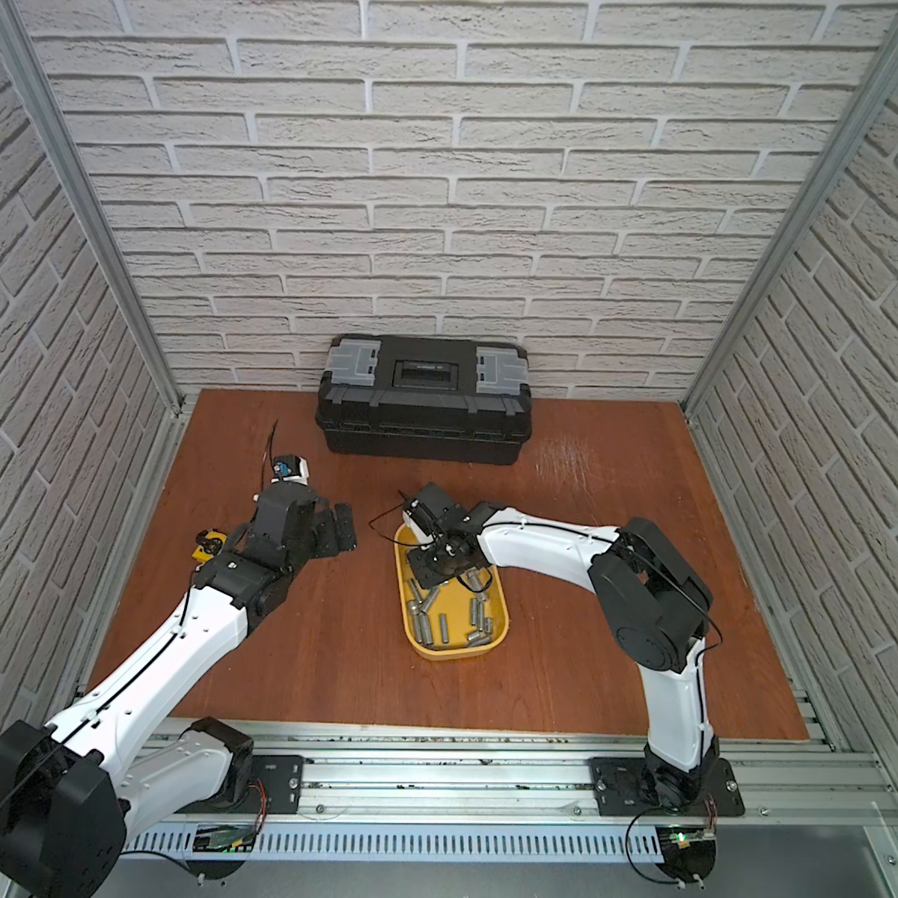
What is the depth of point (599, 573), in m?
0.527
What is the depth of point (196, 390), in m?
1.252
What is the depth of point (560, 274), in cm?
103.4
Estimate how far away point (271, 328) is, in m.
1.128
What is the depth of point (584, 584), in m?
0.576
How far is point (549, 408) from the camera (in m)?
1.231
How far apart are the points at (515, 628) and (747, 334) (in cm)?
75.0
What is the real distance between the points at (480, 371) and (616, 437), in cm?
36.9
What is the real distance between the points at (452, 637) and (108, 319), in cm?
84.4
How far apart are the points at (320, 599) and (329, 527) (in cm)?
26.0
